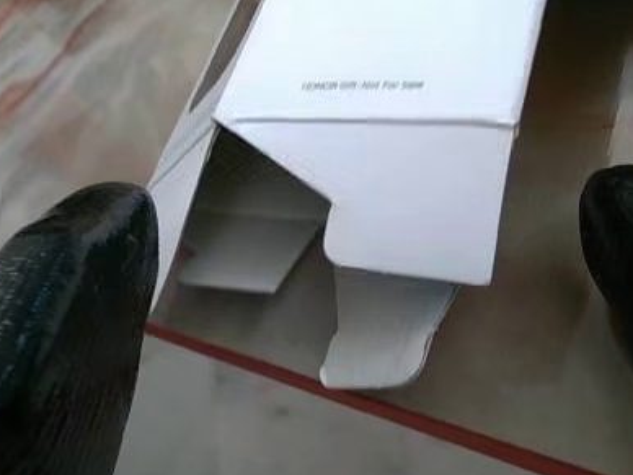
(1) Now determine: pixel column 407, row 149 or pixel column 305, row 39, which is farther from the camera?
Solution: Given pixel column 407, row 149 and pixel column 305, row 39, the farther one from the lens is pixel column 305, row 39.
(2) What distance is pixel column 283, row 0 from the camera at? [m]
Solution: The z-distance from the camera to pixel column 283, row 0 is 0.135 meters.
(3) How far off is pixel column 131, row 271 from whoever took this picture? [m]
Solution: Measured from the camera, pixel column 131, row 271 is 0.082 meters away.
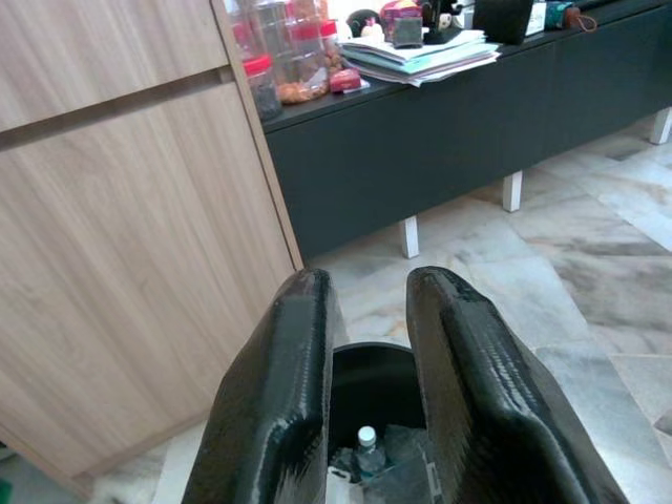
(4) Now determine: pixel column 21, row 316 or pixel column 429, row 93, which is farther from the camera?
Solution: Given pixel column 21, row 316 and pixel column 429, row 93, the farther one from the lens is pixel column 429, row 93.
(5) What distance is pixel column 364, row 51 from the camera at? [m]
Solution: The z-distance from the camera to pixel column 364, row 51 is 0.972 meters.
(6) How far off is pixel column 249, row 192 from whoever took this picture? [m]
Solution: Measured from the camera, pixel column 249, row 192 is 0.698 meters away.
